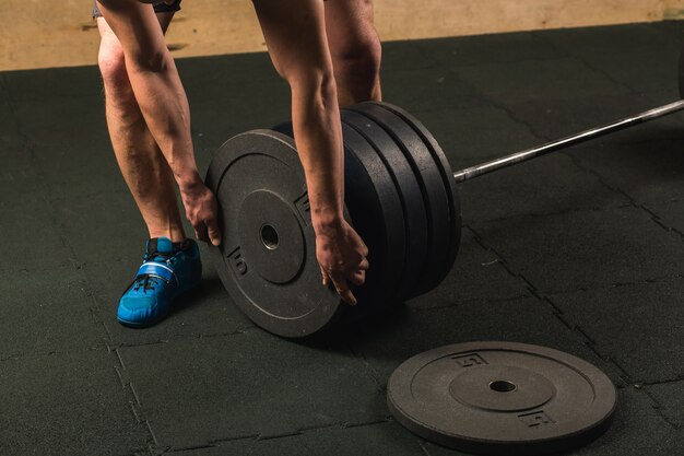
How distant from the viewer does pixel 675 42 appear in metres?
4.29

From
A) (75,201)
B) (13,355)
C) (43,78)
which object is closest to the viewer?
(13,355)

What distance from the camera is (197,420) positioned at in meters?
1.96

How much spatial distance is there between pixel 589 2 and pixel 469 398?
2939 mm

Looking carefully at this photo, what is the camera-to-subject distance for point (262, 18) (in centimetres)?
175

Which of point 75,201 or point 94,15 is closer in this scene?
point 94,15

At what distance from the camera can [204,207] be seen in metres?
2.28

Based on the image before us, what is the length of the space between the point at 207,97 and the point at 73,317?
154 cm

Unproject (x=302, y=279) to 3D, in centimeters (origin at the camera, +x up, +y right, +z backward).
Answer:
(-10, -8, -213)

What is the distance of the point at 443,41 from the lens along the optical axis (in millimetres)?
4320

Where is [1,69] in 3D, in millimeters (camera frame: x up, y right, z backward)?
(578, -1241, -3939)

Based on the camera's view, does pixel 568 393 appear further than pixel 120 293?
No

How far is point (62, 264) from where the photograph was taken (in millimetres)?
2570

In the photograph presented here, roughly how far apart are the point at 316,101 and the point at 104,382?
703 millimetres

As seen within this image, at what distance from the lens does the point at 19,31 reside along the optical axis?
12.9ft

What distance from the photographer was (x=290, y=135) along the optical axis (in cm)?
215

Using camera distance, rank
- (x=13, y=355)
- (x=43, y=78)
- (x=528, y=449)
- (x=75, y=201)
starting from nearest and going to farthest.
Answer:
(x=528, y=449) < (x=13, y=355) < (x=75, y=201) < (x=43, y=78)

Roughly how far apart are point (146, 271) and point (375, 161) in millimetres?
625

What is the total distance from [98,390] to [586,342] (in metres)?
0.97

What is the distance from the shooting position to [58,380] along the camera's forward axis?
209cm

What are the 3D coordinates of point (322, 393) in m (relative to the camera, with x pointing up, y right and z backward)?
(-0.31, -0.04, -2.05)

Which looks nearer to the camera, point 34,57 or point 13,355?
point 13,355

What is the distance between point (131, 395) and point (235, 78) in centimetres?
206
